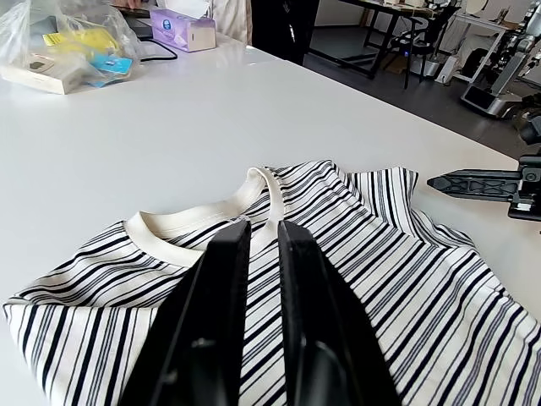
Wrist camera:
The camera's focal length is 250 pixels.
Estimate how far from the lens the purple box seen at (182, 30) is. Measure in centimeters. 60.1 centimeters.
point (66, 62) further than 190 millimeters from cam Yep.
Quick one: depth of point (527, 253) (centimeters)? 29.5 centimeters.
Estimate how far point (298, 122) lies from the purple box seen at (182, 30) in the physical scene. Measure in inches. 16.0 inches.
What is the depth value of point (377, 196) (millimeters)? 303 millimeters.
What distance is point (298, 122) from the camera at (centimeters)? 44.5 centimeters.
